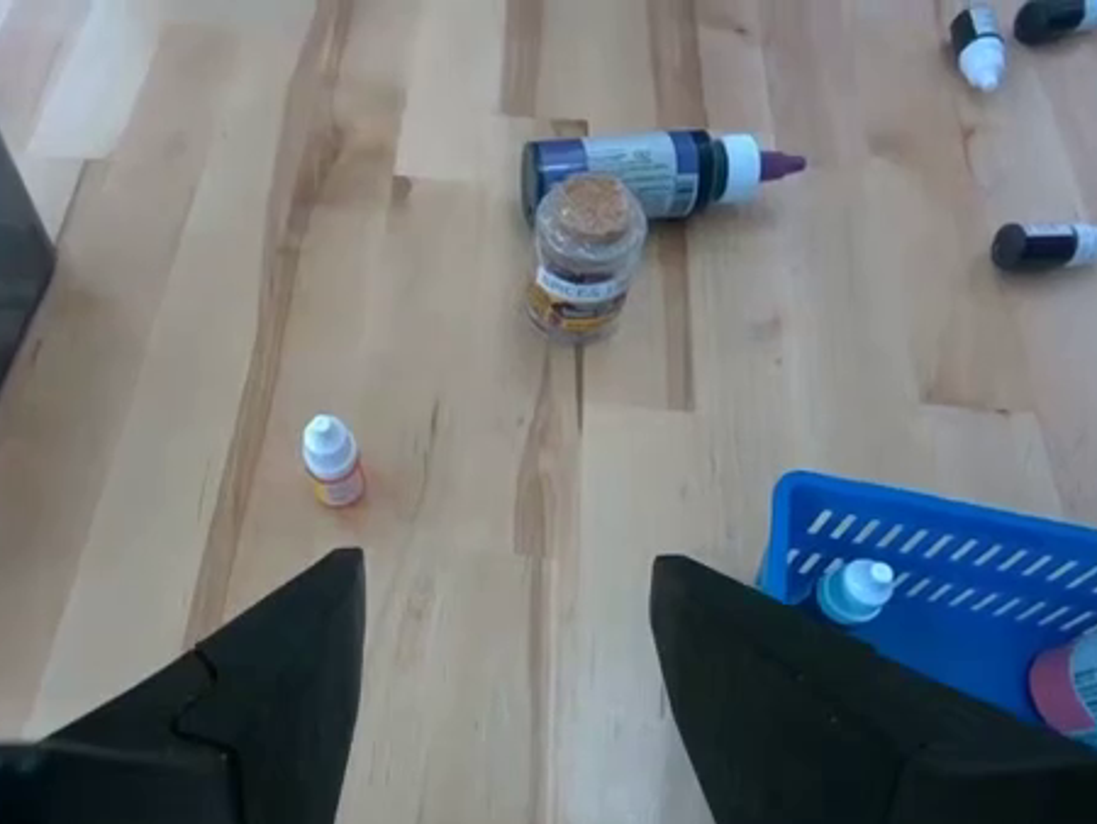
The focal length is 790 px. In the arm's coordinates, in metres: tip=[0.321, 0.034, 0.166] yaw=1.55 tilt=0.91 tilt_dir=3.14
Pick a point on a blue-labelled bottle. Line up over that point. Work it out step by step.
Blue-labelled bottle: pixel (652, 171)
Spot straight below the gripper: (481, 780)
Offset right in the picture ≈ 0.073 m
Offset up in the picture ≈ 0.222 m
Picture right, in the arm's axes = (cos(yaw), sin(yaw)) = (cos(1.55), sin(1.55)) = (0.021, 1.000)
Picture up, in the arm's axes = (-sin(yaw), cos(yaw)) = (-1.000, 0.021)
Move = offset right × picture right + offset up × picture up = 0.073 × (0.021, 1.000) + 0.222 × (-1.000, 0.021) = (-0.220, 0.078) m
Target = tip + move = (0.321, 0.034) + (-0.220, 0.078) = (0.101, 0.112) m
Length of the move = √((-0.220)² + 0.078²) = 0.233 m
Lined up already (within 0.02 m)? 0.233 ≥ 0.02, so no
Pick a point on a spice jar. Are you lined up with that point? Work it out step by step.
Spice jar: pixel (583, 245)
Spot straight below the gripper: (481, 780)
Offset right in the picture ≈ 0.039 m
Offset up in the picture ≈ 0.163 m
Picture right, in the arm's axes = (cos(yaw), sin(yaw)) = (cos(1.55), sin(1.55)) = (0.021, 1.000)
Picture up, in the arm's axes = (-sin(yaw), cos(yaw)) = (-1.000, 0.021)
Move = offset right × picture right + offset up × picture up = 0.039 × (0.021, 1.000) + 0.163 × (-1.000, 0.021) = (-0.162, 0.042) m
Target = tip + move = (0.321, 0.034) + (-0.162, 0.042) = (0.159, 0.076) m
Length of the move = √((-0.162)² + 0.042²) = 0.167 m
Lined up (within 0.02 m)? 0.167 ≥ 0.02, so no
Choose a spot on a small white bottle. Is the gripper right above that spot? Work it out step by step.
Small white bottle: pixel (330, 459)
Spot straight below the gripper: (481, 780)
Offset right in the picture ≈ -0.048 m
Offset up in the picture ≈ 0.090 m
Picture right, in the arm's axes = (cos(yaw), sin(yaw)) = (cos(1.55), sin(1.55)) = (0.021, 1.000)
Picture up, in the arm's axes = (-sin(yaw), cos(yaw)) = (-1.000, 0.021)
Move = offset right × picture right + offset up × picture up = -0.048 × (0.021, 1.000) + 0.090 × (-1.000, 0.021) = (-0.091, -0.046) m
Target = tip + move = (0.321, 0.034) + (-0.091, -0.046) = (0.230, -0.012) m
Length of the move = √((-0.091)² + (-0.046)²) = 0.102 m
Lined up (within 0.02 m)? 0.102 ≥ 0.02, so no
